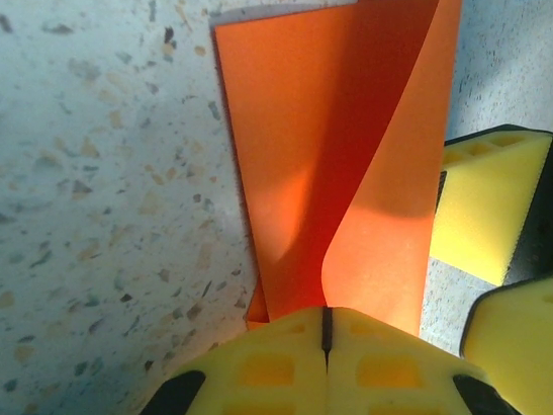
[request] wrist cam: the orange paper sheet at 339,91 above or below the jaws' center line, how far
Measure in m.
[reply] up 0.051
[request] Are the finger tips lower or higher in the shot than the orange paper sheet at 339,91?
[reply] lower
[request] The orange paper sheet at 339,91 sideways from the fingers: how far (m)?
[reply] right 0.002
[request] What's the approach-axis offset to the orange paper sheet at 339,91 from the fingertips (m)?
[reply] 0.020
